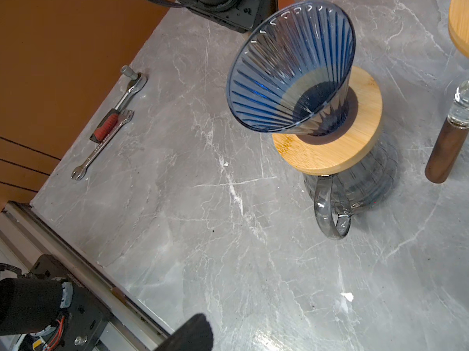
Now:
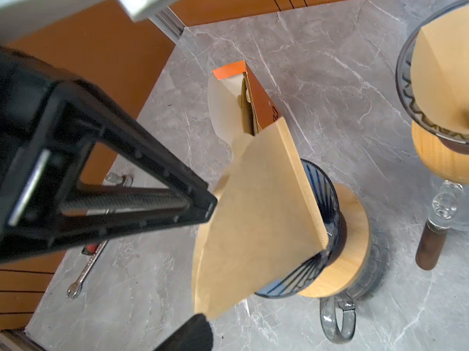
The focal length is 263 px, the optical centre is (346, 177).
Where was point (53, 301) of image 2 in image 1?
[58, 181]
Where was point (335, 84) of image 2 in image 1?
[368, 3]
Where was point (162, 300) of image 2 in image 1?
[160, 192]
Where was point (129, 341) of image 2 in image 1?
[124, 224]
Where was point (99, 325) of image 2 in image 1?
[98, 206]
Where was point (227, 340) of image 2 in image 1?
[218, 234]
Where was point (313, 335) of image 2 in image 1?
[303, 240]
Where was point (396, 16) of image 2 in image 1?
out of view
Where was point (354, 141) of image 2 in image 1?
[378, 61]
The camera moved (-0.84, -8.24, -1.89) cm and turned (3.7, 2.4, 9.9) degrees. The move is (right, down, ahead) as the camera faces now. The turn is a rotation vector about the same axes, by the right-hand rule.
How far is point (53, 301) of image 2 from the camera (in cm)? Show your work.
In image 1: (58, 181)
Lens distortion: small, but non-square pixels can throw off triangulation
Estimated depth ≈ 48.8 cm
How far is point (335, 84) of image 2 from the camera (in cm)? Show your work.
In image 1: (368, 3)
Lens distortion: small, but non-square pixels can throw off triangulation
Estimated depth ≈ 45.4 cm
